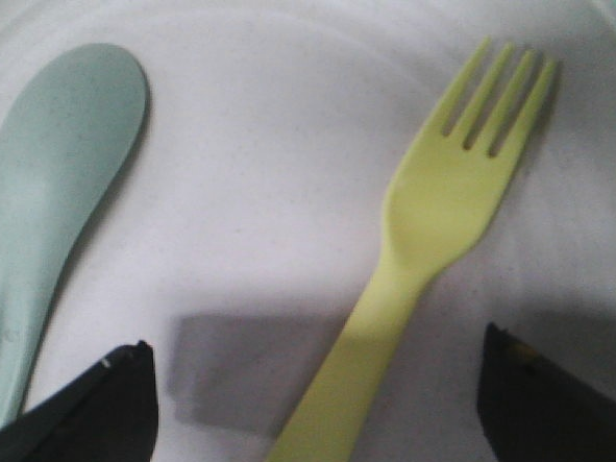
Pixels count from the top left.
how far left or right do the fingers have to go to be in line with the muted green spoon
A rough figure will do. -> left by 6cm
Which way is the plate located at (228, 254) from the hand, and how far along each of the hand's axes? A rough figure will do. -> left by 2cm, up by 2cm, forward by 3cm
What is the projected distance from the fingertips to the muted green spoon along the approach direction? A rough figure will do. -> about 4cm
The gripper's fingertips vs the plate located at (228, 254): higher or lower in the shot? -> lower
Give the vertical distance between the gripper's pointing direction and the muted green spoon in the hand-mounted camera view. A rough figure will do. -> up by 5cm
